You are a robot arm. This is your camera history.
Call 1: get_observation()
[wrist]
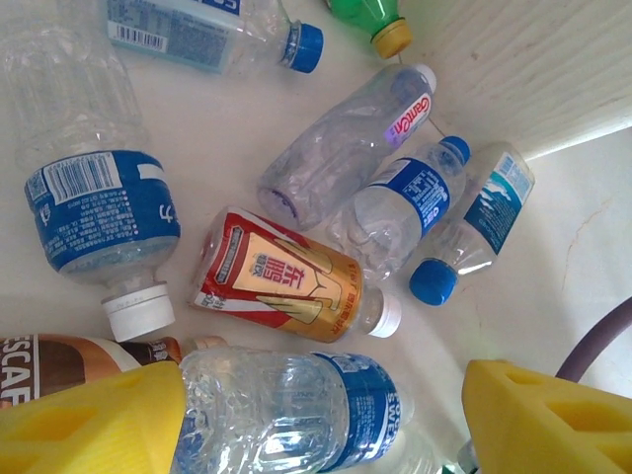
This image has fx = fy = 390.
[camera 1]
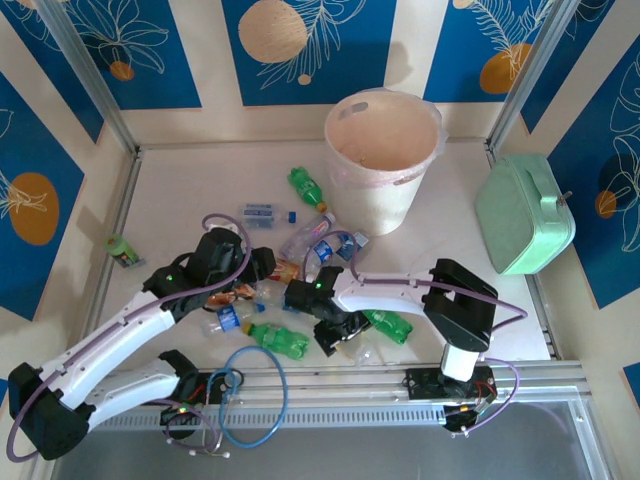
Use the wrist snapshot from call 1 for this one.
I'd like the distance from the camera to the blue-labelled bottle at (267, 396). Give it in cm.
18.1 cm
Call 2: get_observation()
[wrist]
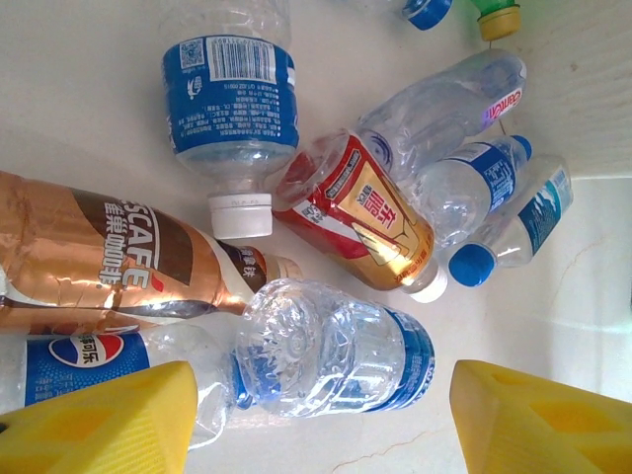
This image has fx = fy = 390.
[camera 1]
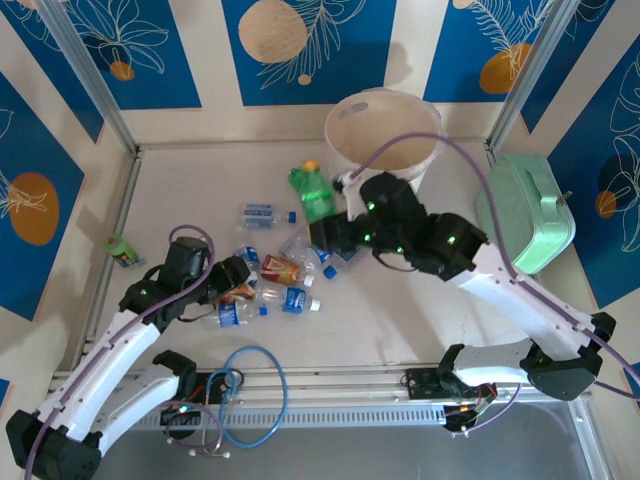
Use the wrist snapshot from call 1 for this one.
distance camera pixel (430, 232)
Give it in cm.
29.7 cm
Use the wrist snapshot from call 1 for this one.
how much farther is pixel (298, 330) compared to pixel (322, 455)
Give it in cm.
4.2 cm
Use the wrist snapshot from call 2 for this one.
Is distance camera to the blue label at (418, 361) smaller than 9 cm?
no
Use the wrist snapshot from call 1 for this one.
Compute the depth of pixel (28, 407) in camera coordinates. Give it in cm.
7.0 cm
